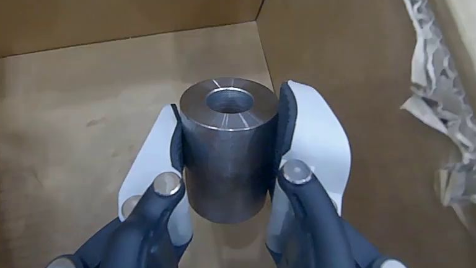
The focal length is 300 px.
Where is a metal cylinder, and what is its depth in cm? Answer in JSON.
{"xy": [229, 117], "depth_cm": 10.3}
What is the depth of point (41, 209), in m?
0.195
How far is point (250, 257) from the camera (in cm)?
20.8
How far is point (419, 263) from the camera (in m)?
0.113
